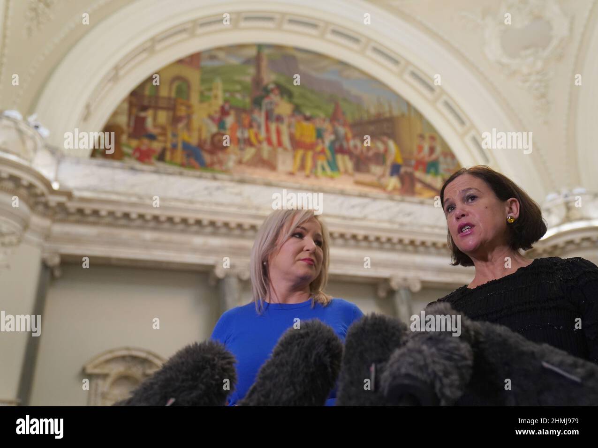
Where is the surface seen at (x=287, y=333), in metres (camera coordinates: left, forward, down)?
(0.02, 1.22, 0.23)

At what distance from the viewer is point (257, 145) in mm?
14083

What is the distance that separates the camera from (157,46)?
13.7 metres

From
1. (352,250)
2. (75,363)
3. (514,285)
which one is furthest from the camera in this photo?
(352,250)

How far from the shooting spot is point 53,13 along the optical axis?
40.0ft

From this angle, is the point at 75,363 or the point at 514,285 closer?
the point at 514,285

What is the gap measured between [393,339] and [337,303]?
125 centimetres

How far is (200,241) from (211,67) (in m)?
5.25

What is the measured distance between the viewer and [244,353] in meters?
2.10

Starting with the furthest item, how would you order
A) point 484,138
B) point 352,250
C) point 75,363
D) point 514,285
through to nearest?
point 484,138, point 352,250, point 75,363, point 514,285

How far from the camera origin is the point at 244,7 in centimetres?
1407

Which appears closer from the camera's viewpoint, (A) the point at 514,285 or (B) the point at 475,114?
(A) the point at 514,285

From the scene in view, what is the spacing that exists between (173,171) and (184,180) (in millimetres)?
283

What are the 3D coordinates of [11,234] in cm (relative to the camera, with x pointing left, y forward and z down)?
(481, 955, 17)

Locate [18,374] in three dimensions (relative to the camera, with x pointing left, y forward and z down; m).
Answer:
(4.47, 9.10, 2.40)

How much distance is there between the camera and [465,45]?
15349mm

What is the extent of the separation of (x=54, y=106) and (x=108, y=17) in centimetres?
256

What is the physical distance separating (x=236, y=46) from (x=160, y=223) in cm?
590

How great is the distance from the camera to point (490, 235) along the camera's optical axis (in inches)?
81.0

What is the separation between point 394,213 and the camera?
43.4 feet

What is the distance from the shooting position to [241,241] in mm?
11708

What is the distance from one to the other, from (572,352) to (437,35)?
1487 centimetres

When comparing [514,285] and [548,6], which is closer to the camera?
[514,285]
